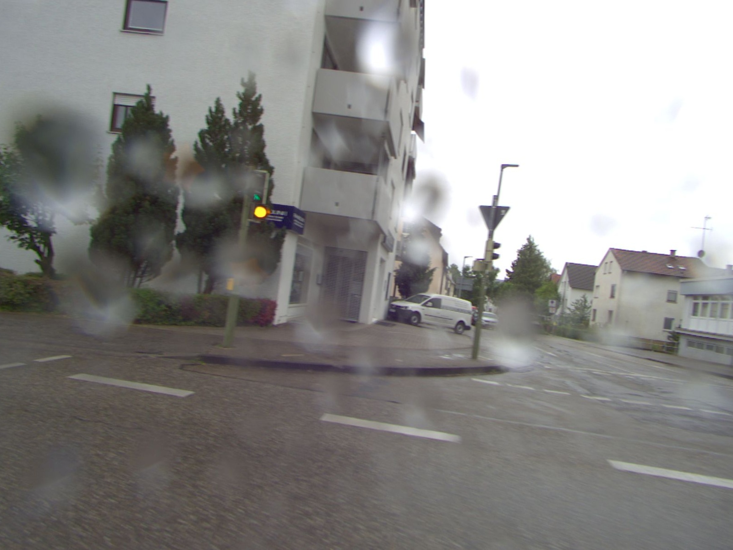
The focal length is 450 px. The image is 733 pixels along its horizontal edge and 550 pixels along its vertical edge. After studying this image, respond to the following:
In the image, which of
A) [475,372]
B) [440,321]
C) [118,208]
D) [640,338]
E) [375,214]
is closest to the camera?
[118,208]

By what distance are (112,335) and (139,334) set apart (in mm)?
433

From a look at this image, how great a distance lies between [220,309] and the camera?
10.1 meters

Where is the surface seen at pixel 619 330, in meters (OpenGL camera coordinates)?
(26.93, -5.71, -46.68)

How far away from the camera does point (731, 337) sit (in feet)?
89.8

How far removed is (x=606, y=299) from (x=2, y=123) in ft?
175

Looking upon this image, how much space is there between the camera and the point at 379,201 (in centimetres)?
1285

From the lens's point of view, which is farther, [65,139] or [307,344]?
[65,139]

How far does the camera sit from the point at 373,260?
16.5 m

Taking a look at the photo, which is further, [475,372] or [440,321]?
[440,321]

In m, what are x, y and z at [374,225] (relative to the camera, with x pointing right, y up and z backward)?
(0.27, 1.50, -14.43)

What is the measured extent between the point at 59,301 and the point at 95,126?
6338 mm

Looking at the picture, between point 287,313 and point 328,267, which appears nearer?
point 287,313

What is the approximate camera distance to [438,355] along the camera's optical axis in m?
11.1

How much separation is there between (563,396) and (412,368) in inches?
111

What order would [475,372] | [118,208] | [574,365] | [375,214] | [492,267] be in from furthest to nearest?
[574,365], [375,214], [492,267], [475,372], [118,208]

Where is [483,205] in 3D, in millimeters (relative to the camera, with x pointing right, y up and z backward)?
(3081, 1761, -11830)

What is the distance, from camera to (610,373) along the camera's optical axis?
1348 centimetres

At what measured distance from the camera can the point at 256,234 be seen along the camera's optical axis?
10.4m

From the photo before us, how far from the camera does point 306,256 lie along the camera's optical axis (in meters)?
16.5

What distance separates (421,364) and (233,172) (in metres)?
5.91

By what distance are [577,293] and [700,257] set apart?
720 inches

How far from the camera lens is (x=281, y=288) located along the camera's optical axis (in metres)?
12.4
